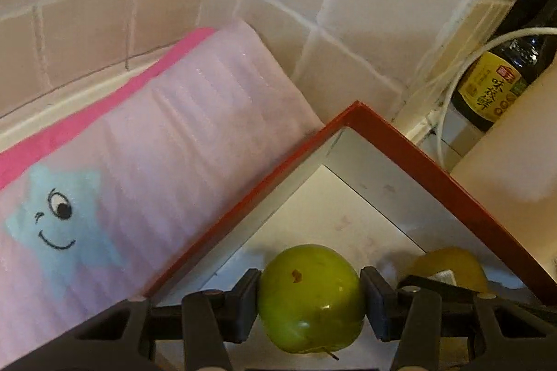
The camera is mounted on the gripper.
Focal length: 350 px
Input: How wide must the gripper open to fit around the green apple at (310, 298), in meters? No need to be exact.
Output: The green apple at (310, 298): about 0.04 m.
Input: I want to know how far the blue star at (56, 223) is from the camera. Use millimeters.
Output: The camera is 161 mm from the blue star at (56, 223).
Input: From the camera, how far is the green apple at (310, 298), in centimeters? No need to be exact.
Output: 12 cm or so.
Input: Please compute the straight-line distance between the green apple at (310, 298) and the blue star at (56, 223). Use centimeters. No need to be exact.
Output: approx 15 cm
